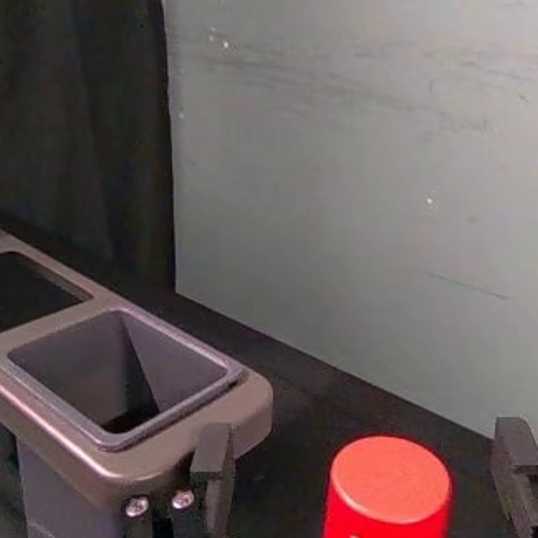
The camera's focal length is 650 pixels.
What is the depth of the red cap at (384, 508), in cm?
15.1
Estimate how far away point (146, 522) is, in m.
0.11
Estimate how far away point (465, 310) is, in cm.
78.0
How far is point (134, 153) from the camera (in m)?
0.97
